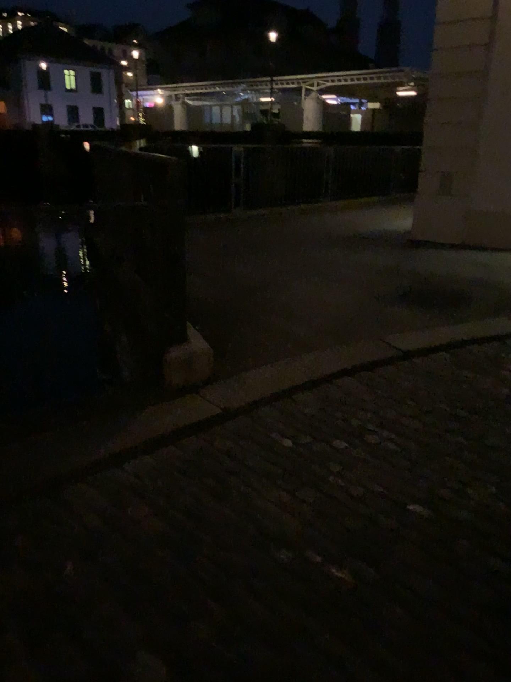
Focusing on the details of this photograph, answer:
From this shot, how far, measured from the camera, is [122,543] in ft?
6.48

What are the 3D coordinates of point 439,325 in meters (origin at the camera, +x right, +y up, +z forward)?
(1.37, 0.06, 4.18)

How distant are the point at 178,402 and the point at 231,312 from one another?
1.49 m

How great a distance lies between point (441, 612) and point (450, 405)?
1492 mm

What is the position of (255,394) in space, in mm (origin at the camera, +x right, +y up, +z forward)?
(6, -337, 3127)

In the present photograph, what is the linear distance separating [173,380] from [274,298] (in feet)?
5.78

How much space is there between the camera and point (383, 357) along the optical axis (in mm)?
3613

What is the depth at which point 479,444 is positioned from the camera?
2582 millimetres

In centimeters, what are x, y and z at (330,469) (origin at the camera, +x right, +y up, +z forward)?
(33, -59, 244)

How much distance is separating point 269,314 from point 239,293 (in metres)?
0.61

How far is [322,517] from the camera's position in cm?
211

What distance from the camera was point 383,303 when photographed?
463 centimetres

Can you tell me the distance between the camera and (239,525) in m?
2.06

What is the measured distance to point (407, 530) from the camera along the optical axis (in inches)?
79.6

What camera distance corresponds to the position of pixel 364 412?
9.61 feet

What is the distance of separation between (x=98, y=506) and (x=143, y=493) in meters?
0.18

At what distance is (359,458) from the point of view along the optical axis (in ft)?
8.25
